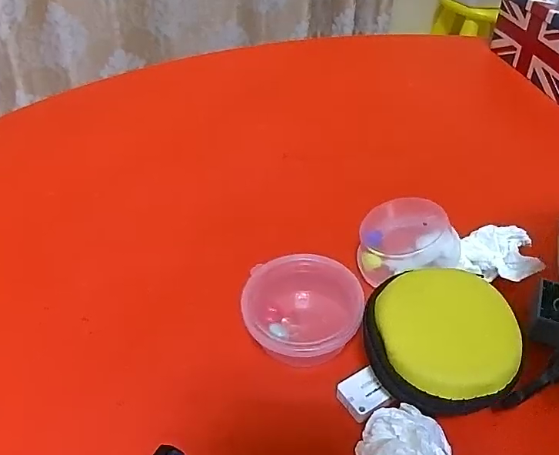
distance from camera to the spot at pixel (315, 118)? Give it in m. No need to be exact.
Around 0.40 metres.
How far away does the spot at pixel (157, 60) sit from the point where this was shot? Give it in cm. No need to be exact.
Around 118 centimetres.
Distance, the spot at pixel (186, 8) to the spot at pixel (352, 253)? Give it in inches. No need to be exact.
Around 42 inches.
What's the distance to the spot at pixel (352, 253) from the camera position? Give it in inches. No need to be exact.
Around 11 inches.
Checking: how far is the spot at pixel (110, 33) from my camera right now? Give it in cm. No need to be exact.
Around 104 centimetres.
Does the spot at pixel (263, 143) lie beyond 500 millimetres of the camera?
No.
